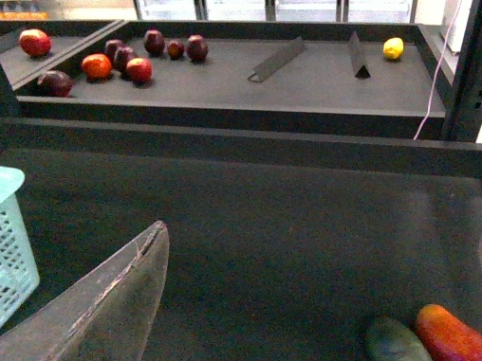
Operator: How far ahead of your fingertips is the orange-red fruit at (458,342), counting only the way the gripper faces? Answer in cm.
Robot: 20.1 cm more.
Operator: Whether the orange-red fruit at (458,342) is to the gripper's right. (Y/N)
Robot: Y
